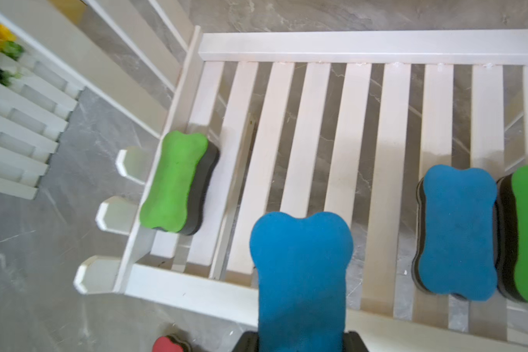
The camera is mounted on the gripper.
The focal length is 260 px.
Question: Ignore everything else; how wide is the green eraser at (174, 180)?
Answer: 3.7 centimeters

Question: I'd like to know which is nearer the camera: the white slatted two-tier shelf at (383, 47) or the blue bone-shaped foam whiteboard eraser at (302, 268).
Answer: The blue bone-shaped foam whiteboard eraser

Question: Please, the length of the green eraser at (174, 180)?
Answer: 7.0 centimeters

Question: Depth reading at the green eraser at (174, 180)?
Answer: 18.3 centimeters

